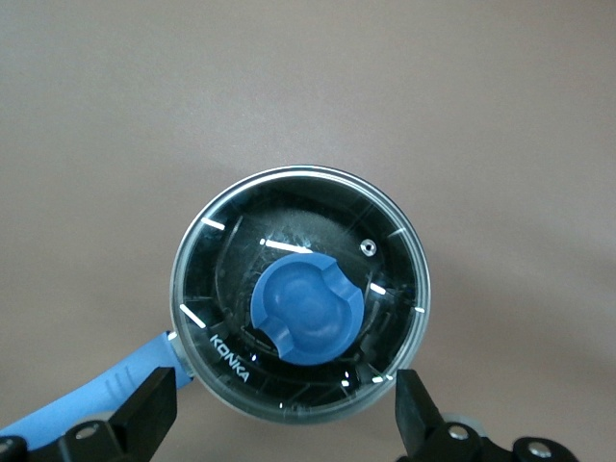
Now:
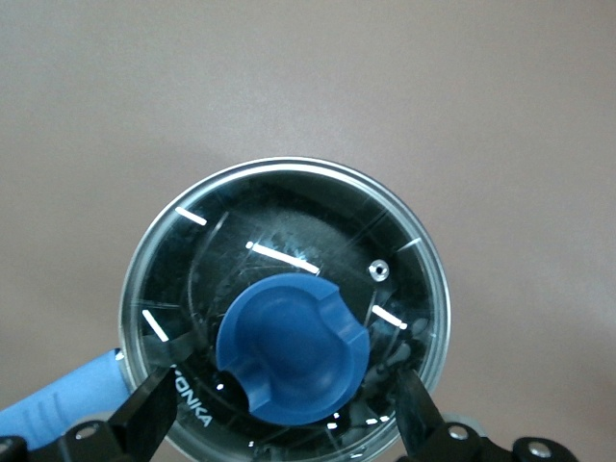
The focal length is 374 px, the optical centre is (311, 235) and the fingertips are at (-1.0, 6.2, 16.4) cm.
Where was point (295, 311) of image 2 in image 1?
[305, 280]
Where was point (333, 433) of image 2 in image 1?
[347, 389]
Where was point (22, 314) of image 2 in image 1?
[82, 316]
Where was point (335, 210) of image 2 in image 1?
[330, 204]
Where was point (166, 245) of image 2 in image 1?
[197, 250]
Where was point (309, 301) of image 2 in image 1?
[315, 272]
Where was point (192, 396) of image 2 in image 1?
[233, 358]
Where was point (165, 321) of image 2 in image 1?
[200, 312]
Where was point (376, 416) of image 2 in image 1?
[380, 374]
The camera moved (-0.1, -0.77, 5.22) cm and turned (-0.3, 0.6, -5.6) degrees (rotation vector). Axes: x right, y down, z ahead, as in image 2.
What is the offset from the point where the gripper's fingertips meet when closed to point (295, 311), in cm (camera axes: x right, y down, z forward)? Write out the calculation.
Match in image 1: (305, 280)
Lens distortion: small
Corrected for the turn = (305, 280) rotated by (0.3, -0.6, 5.6) degrees = (297, 277)
Shift in y = 277 - 311 = -34 px
Pixels from centre = 277 - 235 = 42 px
Depth = (focal length · move down - pixels from centre · move ahead) / shift = (374 · (-0.77) - 42 · 5.22) / (-34) = (-287.98 - 219.24) / (-34) = -507.22 / (-34) = 14.9 cm
Right of the camera = (x - centre x) · depth / focal length = (295 - 311) · 14.9 / 374 = -0.6 cm
Down from the camera = (y - centre y) · depth / focal length = (311 - 235) · 14.9 / 374 = 3.0 cm
From the fingertips = (right, down, depth) - fingertips = (-0.6, 3.0, 14.9) - (-1.0, 6.2, 16.4) = (0.4, -3.2, -1.5) cm
Would the fingertips close on that exact spot? no
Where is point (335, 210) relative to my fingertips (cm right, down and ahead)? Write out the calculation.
Match in image 1: (330, 204)
Lens distortion: small
Corrected for the turn = (330, 204) rotated by (0.3, -0.6, 5.6) degrees = (329, 204)
Shift in x = 329 - 335 = -6 px, too small to triangulate
Depth by eye ≈ 20.7 cm
Right of the camera = (x - centre x) · depth / focal length = (335 - 311) · 20.7 / 374 = 1.3 cm
Down from the camera = (y - centre y) · depth / focal length = (210 - 235) · 20.7 / 374 = -1.4 cm
From the fingertips = (right, down, depth) - fingertips = (1.3, -1.4, 20.7) - (-1.0, 6.2, 16.4) = (2.3, -7.6, 4.3) cm
Would the fingertips close on that exact spot? no
